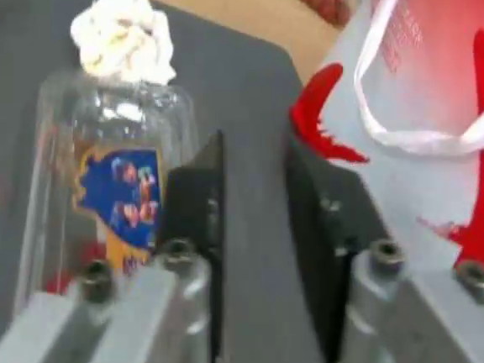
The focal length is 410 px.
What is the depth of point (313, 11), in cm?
67.9
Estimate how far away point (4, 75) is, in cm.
30.0
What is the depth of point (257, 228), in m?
0.34
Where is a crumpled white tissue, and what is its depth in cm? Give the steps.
Location: (123, 32)
Opposite edges: (70, 36), (166, 17)
Size in the image = √((166 − 70)² + (36 − 17)²) = 98 px
Actual size ≈ 8.9 cm
Distance = focal length × actual size / size in the image = 410 × 8.9 / 98 = 37.2 cm
